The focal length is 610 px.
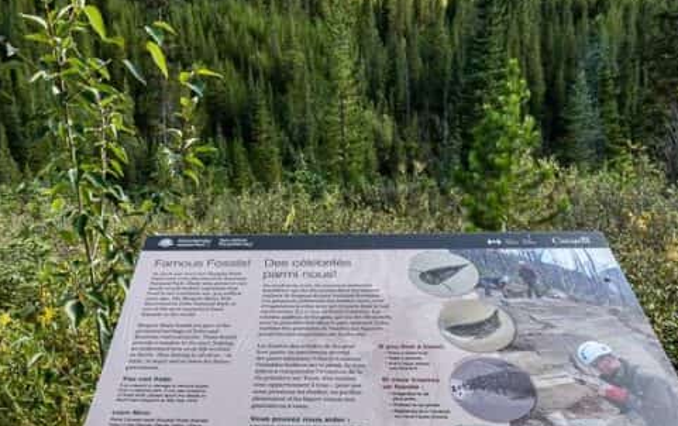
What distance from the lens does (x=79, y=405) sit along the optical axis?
10.2 ft

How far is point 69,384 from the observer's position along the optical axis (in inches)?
126

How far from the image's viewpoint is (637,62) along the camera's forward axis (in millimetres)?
51747

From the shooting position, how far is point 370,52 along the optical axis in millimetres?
61231

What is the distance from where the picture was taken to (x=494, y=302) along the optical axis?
70.5 inches

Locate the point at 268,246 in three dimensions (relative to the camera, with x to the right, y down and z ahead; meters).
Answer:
(-0.23, 0.11, 2.06)

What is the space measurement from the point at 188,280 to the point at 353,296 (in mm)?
536

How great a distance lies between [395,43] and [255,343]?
2488 inches

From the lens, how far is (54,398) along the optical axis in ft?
10.4

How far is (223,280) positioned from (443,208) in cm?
1047

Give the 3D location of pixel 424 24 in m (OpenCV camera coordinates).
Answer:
(9.48, -20.29, 66.95)

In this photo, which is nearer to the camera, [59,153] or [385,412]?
[385,412]

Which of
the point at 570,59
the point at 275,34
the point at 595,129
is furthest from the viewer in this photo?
the point at 275,34

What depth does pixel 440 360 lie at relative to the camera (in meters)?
1.67

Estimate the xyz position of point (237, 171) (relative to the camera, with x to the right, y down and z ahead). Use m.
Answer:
(-7.58, -3.09, 47.26)

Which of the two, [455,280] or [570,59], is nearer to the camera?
[455,280]

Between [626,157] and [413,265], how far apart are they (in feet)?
51.4

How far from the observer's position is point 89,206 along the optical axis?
238 cm

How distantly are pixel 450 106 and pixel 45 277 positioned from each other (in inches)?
2122

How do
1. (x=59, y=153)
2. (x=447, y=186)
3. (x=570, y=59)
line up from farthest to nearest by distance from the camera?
(x=570, y=59) > (x=447, y=186) > (x=59, y=153)

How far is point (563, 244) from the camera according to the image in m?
1.94

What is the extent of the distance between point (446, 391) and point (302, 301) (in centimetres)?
53

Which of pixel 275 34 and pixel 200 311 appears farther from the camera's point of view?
pixel 275 34
